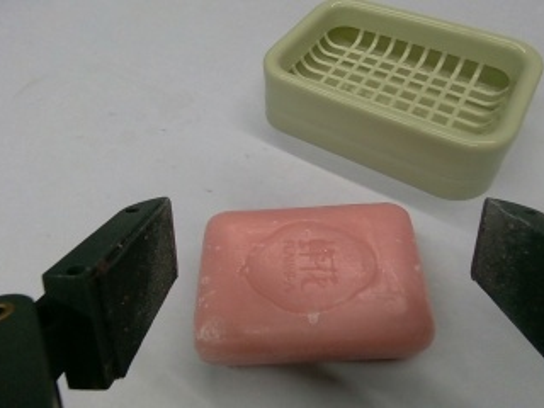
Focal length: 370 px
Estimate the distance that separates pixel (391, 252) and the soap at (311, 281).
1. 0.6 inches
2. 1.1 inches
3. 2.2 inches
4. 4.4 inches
2. 1.1 inches

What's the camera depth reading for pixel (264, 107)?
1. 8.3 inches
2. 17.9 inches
1. 8.3 inches

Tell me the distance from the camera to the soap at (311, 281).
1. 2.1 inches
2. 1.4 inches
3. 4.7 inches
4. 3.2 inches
3. 4.7 inches

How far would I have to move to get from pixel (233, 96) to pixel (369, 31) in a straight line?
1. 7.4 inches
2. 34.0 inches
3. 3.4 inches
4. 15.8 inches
3. 3.4 inches

